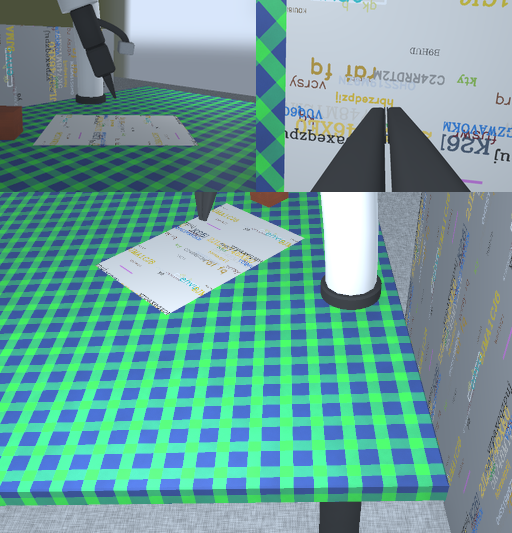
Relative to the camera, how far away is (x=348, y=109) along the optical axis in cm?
16.0

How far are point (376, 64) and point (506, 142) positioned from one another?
0.410 feet

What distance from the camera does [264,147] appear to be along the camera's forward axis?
0.17 meters

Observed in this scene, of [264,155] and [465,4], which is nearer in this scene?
[465,4]

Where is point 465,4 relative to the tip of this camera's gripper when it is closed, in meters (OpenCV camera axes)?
(0.062, -0.078, 0.049)

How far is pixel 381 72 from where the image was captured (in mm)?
154

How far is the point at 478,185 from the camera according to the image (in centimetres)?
16.0

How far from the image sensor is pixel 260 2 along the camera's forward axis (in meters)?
0.15

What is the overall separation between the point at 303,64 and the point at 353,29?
0.05 m

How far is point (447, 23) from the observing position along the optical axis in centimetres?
14.6

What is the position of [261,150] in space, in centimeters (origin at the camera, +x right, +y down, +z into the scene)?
(-11.2, 5.0, 17.0)

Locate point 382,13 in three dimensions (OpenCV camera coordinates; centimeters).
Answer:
(-0.1, -6.5, 14.8)

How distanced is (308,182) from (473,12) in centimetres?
20.1

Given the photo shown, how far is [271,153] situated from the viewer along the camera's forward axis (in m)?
0.17

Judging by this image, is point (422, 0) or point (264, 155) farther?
point (264, 155)

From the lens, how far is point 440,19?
0.15 metres

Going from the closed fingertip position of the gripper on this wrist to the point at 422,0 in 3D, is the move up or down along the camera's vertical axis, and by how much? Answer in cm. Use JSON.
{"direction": "up", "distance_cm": 8.2}

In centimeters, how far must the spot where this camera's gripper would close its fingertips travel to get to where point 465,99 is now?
8.7

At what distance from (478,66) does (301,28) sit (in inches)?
5.78

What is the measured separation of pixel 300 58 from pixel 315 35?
0.076 feet

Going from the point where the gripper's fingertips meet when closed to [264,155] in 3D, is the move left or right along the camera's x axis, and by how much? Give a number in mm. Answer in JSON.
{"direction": "left", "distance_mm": 111}

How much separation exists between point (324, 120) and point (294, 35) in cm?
7.5

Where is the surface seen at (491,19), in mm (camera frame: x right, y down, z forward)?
(83, -59, 143)

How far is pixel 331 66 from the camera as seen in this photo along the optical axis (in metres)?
0.16
